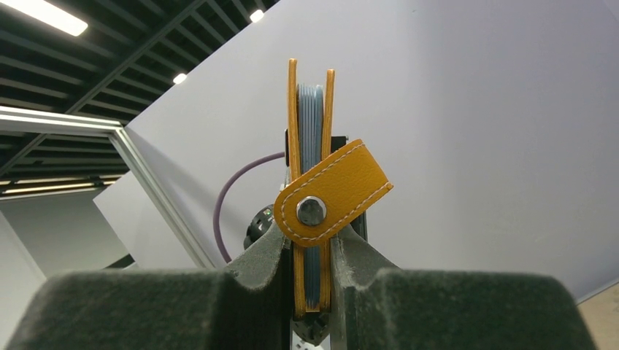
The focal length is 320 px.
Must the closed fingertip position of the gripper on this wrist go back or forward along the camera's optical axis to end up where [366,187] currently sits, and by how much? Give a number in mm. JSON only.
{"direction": "back", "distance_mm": 40}

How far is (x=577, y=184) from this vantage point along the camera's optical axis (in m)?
0.665

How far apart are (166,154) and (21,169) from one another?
10.575 ft

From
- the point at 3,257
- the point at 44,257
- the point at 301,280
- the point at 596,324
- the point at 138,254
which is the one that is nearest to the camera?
the point at 301,280

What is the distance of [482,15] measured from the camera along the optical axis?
66.4 cm

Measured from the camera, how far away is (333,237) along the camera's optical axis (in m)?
0.104

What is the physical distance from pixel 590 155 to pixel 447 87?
32.8 cm

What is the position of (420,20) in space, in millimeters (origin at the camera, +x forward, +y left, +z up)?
(683, -229, 347)

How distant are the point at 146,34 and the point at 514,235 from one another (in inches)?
112.77

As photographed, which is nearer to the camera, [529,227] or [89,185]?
[529,227]

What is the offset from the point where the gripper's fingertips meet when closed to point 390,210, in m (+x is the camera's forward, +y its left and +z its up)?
(0.581, -0.174, -0.054)

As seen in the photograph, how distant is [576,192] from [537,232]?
11.3 centimetres

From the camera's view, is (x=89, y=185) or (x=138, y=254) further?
(x=89, y=185)

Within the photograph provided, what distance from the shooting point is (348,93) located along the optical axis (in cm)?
72.2

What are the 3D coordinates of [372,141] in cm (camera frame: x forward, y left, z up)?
(72.4, -13.0, 8.9)

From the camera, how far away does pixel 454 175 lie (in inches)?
27.68

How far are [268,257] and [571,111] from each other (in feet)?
2.650

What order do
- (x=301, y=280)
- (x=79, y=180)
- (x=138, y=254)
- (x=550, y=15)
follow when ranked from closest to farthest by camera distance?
(x=301, y=280)
(x=550, y=15)
(x=138, y=254)
(x=79, y=180)

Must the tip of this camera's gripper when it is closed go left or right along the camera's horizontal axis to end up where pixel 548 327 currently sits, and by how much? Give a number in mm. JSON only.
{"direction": "right", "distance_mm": 24}

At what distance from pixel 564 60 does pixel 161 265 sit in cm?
114.2

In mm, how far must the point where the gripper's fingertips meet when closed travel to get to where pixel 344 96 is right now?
614

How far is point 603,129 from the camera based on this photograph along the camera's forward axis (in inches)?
25.55

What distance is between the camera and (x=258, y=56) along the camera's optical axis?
738 millimetres

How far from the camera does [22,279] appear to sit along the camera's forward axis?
101.77 inches

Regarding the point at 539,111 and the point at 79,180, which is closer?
the point at 539,111

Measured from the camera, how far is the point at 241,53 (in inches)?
29.25

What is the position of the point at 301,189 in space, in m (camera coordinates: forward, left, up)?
(0.105, 0.004, -0.003)
